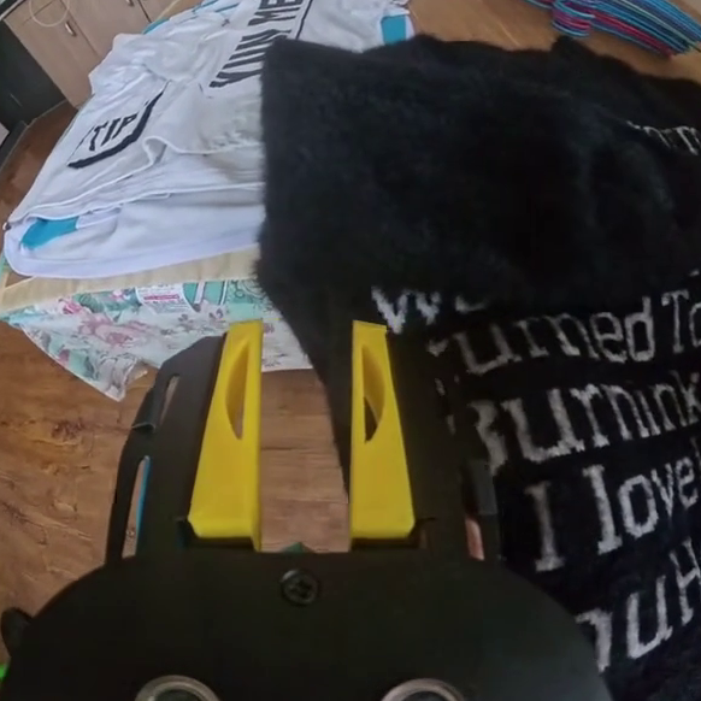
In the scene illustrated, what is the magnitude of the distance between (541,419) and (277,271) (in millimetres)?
196

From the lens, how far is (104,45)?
1009 millimetres

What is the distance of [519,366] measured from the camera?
19.6cm

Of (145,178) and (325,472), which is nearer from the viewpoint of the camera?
(145,178)

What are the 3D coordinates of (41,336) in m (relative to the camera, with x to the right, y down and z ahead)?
(-0.457, -0.010, 0.373)

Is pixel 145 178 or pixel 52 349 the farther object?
pixel 52 349

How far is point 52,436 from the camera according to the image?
0.851 m

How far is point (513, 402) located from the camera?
18.5 cm

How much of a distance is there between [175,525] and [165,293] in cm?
28.5

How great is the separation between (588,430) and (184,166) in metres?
0.386

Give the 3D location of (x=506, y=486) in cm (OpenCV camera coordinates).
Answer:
(8.3, 7.2, 16.3)

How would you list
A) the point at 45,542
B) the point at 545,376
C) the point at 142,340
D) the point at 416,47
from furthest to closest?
the point at 45,542 > the point at 142,340 > the point at 416,47 > the point at 545,376

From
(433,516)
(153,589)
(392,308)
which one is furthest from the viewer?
(392,308)

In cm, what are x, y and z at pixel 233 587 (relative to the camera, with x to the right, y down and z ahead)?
(-1.8, 4.0, 4.7)

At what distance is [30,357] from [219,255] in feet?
4.279

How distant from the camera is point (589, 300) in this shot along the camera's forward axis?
0.678 feet

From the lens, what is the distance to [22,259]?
0.295 metres

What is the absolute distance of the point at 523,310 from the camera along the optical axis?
0.219 meters

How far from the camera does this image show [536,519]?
0.147 metres

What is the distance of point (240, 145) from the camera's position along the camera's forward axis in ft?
0.946

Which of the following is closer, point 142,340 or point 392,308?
point 392,308

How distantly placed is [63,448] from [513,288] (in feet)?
4.169

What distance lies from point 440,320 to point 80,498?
1160 mm
